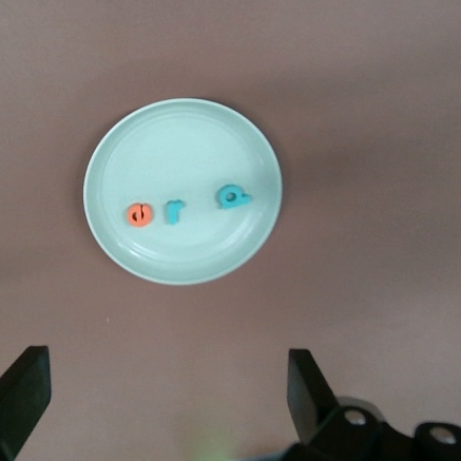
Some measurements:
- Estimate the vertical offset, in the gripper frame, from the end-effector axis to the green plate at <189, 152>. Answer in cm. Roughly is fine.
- Up 9 cm.
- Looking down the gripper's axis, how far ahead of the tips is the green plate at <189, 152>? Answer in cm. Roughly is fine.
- Approximately 26 cm.
